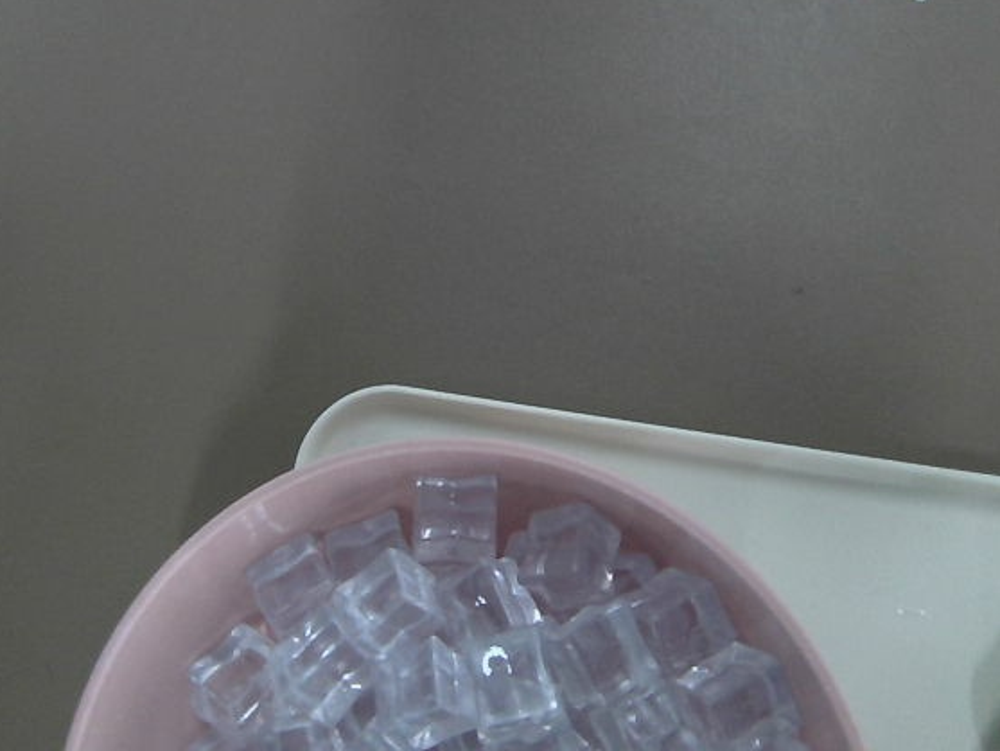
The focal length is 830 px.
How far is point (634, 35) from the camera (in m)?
0.328
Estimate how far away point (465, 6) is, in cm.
33.8
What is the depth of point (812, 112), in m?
0.315
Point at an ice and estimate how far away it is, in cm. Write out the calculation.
Position in the image: (289, 581)
Edge pixels: (259, 604), (326, 566)
Size in pixels = sqrt((326 - 259)^2 + (604 - 566)^2) = 77 px
Actual size: about 2.3 cm
Depth = focal length * actual size / size in pixels = 830 * 2.3 / 77 = 24.8 cm
